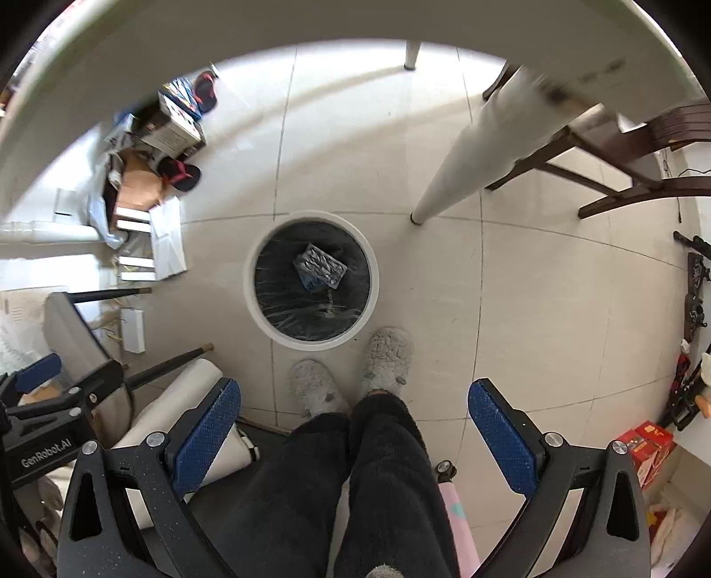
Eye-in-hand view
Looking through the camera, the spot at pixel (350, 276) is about 21.3in away.
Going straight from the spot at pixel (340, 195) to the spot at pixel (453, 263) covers 11.7in.
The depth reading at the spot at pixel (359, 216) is 23.2in.
